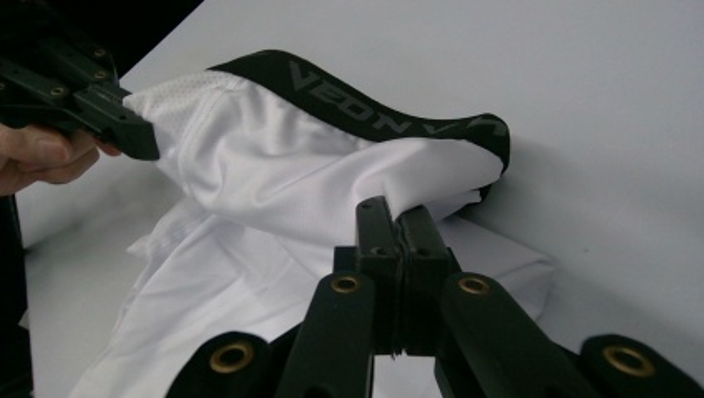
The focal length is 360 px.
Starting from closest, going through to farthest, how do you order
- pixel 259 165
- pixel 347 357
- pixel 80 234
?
1. pixel 347 357
2. pixel 259 165
3. pixel 80 234

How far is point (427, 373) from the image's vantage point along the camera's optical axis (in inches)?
5.40

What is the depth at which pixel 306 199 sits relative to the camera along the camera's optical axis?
12.1 centimetres

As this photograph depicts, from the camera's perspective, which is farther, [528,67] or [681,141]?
[528,67]

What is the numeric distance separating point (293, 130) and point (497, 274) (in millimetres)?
96

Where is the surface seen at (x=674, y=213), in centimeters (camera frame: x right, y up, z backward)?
(11.6, -0.5, -12.9)

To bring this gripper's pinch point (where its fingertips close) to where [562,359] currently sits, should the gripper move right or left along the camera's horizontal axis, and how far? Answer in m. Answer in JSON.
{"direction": "right", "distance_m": 0.021}

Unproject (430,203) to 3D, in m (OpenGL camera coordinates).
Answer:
(0.025, -0.001, -0.114)

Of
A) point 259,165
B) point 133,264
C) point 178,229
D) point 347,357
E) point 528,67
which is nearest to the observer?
point 347,357

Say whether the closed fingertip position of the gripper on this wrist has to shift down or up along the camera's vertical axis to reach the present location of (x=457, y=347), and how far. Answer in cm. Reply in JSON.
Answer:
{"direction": "down", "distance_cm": 1.9}

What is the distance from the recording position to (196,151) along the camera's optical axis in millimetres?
161

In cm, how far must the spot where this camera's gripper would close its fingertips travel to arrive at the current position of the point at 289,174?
3.9

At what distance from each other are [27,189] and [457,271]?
1.888ft

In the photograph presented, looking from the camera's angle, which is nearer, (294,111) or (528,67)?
(294,111)

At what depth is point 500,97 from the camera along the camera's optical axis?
0.192 meters

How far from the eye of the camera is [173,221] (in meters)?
0.245

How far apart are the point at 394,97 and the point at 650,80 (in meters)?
0.127

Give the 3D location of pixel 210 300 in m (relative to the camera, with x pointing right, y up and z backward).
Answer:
(-0.081, -0.059, -0.206)

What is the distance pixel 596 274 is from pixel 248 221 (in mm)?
133

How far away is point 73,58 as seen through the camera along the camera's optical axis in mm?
188

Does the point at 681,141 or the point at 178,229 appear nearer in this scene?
the point at 681,141

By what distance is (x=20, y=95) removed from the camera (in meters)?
0.172

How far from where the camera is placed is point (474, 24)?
0.232 meters

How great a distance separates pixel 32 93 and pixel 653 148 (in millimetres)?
276

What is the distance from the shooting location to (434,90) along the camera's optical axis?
216 millimetres

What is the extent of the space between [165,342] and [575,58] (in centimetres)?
27.1

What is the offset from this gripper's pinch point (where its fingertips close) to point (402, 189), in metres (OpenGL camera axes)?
(0.005, 0.009, 0.013)
